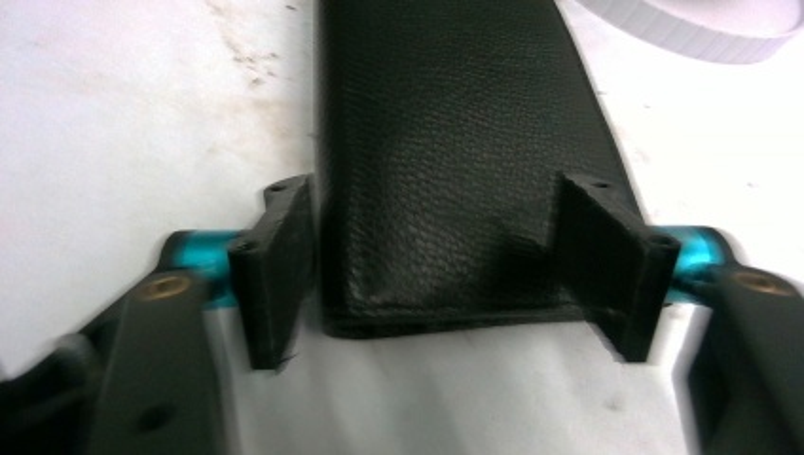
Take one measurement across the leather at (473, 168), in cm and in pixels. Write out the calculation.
True span ≈ 8.5 cm
Edge pixels: (317, 168), (622, 168)
Span in pixels = 622 − 317 = 305 px
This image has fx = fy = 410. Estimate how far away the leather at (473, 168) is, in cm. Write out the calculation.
Depth = focal length × true span ÷ span in pixels = 410 × 8.5 ÷ 305 = 11.4 cm
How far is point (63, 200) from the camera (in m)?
0.100
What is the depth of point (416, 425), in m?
0.093
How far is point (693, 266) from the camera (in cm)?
7.2
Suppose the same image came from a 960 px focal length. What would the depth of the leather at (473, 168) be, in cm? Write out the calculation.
Depth = focal length × true span ÷ span in pixels = 960 × 8.5 ÷ 305 = 26.8 cm
